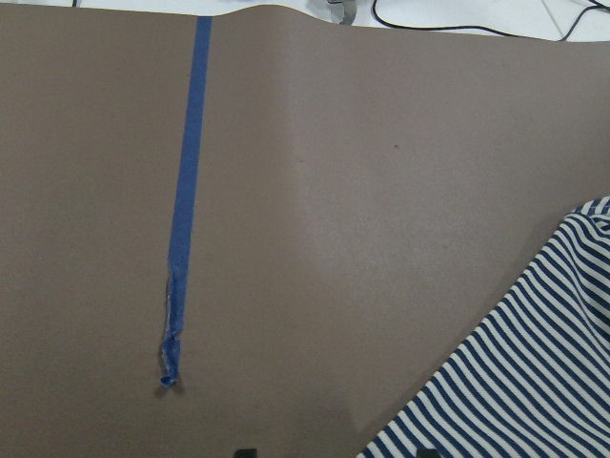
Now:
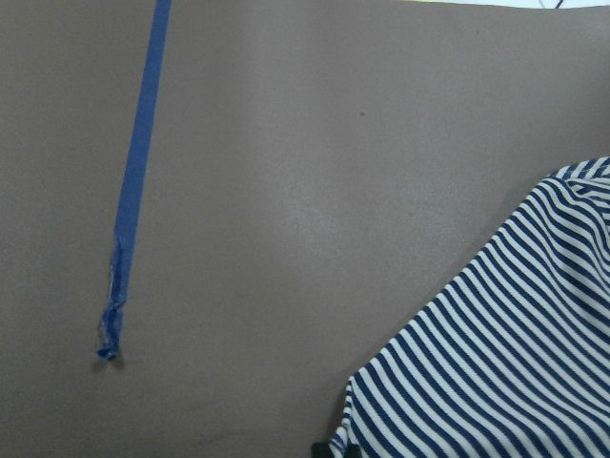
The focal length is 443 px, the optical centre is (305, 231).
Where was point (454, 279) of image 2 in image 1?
[490, 312]
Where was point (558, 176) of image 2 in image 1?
[583, 211]
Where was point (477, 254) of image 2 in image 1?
[511, 288]
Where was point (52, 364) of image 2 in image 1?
[118, 390]
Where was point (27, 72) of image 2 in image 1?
[78, 101]
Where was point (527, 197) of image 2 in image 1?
[555, 233]
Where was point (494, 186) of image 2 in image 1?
[522, 220]
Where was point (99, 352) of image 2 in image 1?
[162, 379]
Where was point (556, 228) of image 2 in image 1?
[583, 263]
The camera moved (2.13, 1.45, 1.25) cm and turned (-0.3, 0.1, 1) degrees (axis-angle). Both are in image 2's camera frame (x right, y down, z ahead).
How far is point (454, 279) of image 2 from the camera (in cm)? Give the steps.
Match in image 1: (490, 312)
Lens distortion: small
Corrected for the turn = (490, 312) rotated by (0.3, -0.1, -1) degrees = (490, 306)
Parallax in x = 490 - 454 = 36 px
Pixels from centre = 490 - 305 = 185 px
Depth = (focal length × move right - pixels from centre × move ahead) / parallax = (443 × 2.13 - 185 × 1.25) / 36 = (943.59 - 231.25) / 36 = 712.34 / 36 = 19.8 cm
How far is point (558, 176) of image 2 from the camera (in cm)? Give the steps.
Match in image 1: (583, 211)
Lens distortion: small
Corrected for the turn = (583, 211) rotated by (0.3, -0.1, -1) degrees = (582, 204)
Parallax in y = 204 - 176 = 28 px
Pixels from centre = 204 - 231 = -27 px
Depth = (focal length × move down - pixels from centre × move ahead) / parallax = (443 × 1.45 - (-27) × 1.25) / 28 = (642.35 - (-33.75)) / 28 = 676.1 / 28 = 24.1 cm
